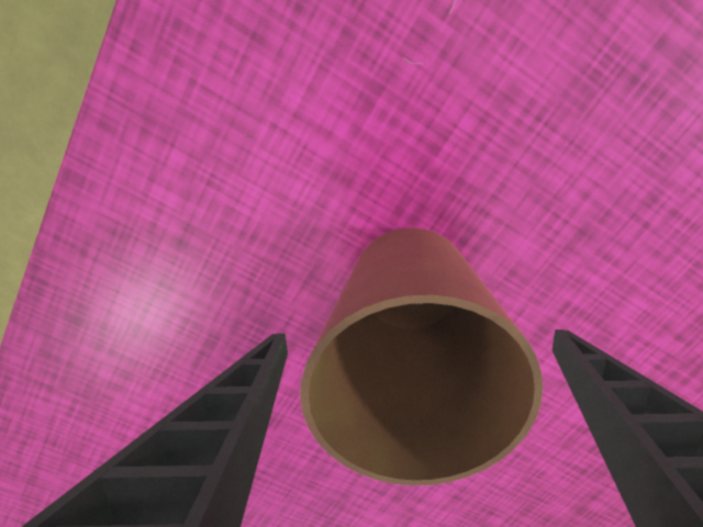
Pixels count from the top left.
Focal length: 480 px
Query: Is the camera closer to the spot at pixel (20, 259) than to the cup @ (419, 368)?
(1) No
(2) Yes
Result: 1
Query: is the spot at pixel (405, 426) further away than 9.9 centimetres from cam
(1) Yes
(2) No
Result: 1
